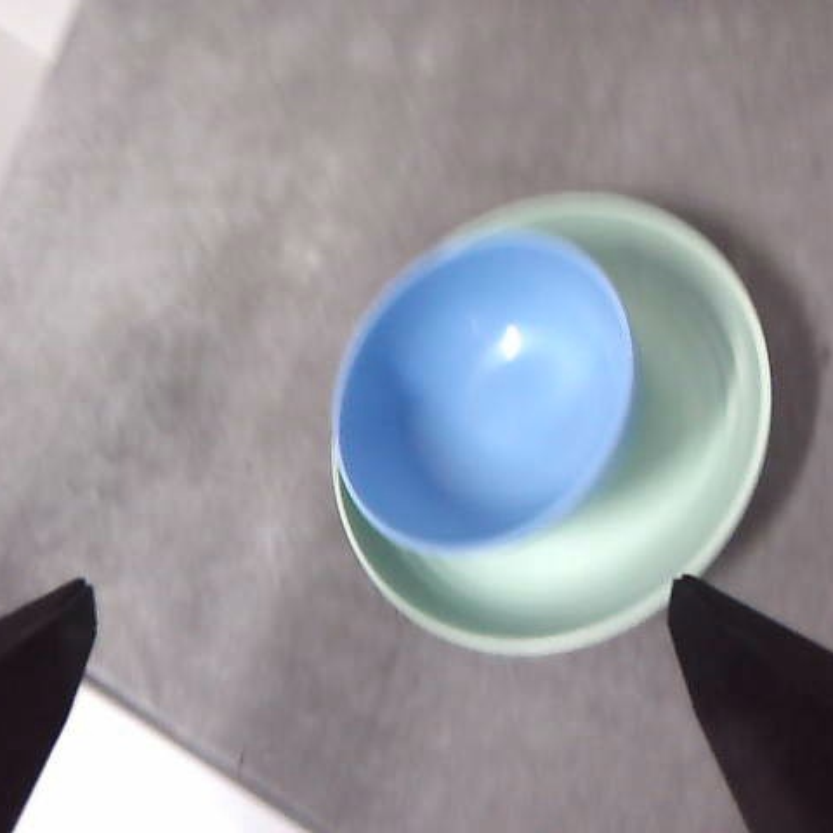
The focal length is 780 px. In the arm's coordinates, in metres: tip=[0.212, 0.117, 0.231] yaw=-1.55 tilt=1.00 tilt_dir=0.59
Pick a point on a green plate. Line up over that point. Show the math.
Green plate: at (566, 589)
Spot straight below the gripper: (765, 695)
Offset right in the picture ≈ -0.068 m
Offset up in the picture ≈ 0.043 m
Picture right, in the arm's axes = (cos(yaw), sin(yaw)) = (cos(-1.55), sin(-1.55)) = (0.021, -1.000)
Picture up, in the arm's axes = (-sin(yaw), cos(yaw)) = (1.000, 0.021)
Move = offset right * picture right + offset up * picture up = -0.068 * (0.021, -1.000) + 0.043 * (1.000, 0.021) = (0.042, 0.069) m
Target = tip + move = (0.212, 0.117) + (0.042, 0.069) = (0.254, 0.186) m
Distance to move = sqrt(0.042^2 + 0.069^2) = 0.081 m
Lined up already (within 0.02 m)? 0.081 >= 0.02, so no
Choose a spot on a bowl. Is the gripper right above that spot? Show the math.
Bowl: at (481, 398)
Spot straight below the gripper: (765, 695)
Offset right in the picture ≈ -0.096 m
Offset up in the picture ≈ 0.134 m
Picture right, in the arm's axes = (cos(yaw), sin(yaw)) = (cos(-1.55), sin(-1.55)) = (0.021, -1.000)
Picture up, in the arm's axes = (-sin(yaw), cos(yaw)) = (1.000, 0.021)
Move = offset right * picture right + offset up * picture up = -0.096 * (0.021, -1.000) + 0.134 * (1.000, 0.021) = (0.132, 0.099) m
Target = tip + move = (0.212, 0.117) + (0.132, 0.099) = (0.344, 0.216) m
Distance to move = sqrt(0.132^2 + 0.099^2) = 0.165 m
Lined up (within 0.02 m)? 0.165 >= 0.02, so no
